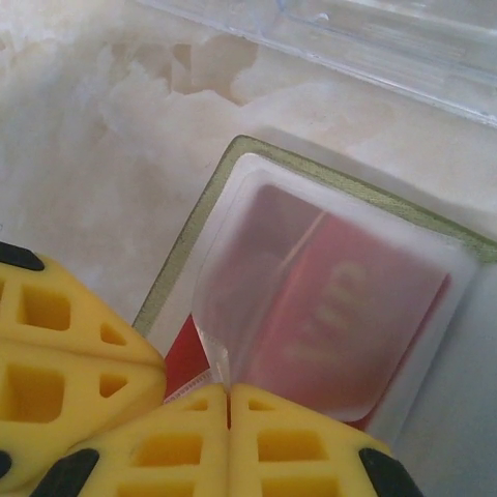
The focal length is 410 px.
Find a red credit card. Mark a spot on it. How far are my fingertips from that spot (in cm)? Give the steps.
Where the fingertips would meet: at (226, 406), depth: about 9.3 cm
Red credit card: at (351, 304), depth: about 11.0 cm
Ahead = object depth - fingertip depth = 11.0 - 9.3 = 1.7 cm
Right of the fingertips: about 3.4 cm
Down from the fingertips: about -2.1 cm
Distance = sqrt(ahead^2 + right^2 + down^2) = sqrt(1.7^2 + 3.4^2 + (-2.1)^2) = 4.3 cm
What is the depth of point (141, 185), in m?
0.161
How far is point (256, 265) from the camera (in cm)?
12.6
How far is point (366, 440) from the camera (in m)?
0.066
